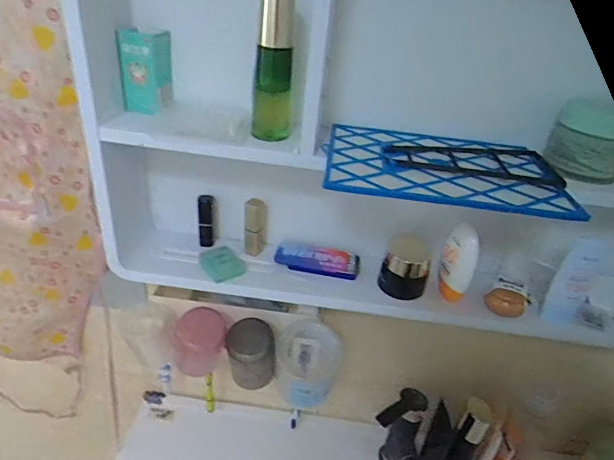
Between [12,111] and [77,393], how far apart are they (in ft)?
1.821

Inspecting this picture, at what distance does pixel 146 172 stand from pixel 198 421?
45.8 cm

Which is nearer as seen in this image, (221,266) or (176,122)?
(176,122)

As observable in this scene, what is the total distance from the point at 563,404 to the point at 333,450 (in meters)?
0.377

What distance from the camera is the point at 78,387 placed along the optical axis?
82.9cm

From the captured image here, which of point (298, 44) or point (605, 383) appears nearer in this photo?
point (298, 44)

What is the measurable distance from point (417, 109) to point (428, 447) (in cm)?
51.3

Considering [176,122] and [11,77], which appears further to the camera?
[11,77]

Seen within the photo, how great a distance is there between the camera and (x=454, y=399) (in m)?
0.734

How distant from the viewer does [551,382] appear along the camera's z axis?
2.145 ft

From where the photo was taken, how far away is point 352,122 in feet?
2.691

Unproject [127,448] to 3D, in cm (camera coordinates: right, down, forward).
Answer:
(-30.2, 36.8, 73.1)

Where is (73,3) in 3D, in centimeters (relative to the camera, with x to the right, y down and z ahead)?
(-20.7, -20.1, 38.6)

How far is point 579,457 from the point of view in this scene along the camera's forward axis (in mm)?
673

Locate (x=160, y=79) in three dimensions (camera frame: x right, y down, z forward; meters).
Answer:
(-0.165, -0.170, 0.490)

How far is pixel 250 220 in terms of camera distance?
563mm

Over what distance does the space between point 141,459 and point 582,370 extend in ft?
2.310

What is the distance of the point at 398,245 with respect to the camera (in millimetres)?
558

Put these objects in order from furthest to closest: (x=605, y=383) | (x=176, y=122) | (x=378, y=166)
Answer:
(x=605, y=383)
(x=176, y=122)
(x=378, y=166)

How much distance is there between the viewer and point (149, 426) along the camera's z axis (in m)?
0.757

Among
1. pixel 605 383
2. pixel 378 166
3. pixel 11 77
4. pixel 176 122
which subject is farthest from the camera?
pixel 605 383

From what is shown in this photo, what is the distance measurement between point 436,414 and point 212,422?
0.386 meters

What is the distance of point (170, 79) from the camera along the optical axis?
0.509m
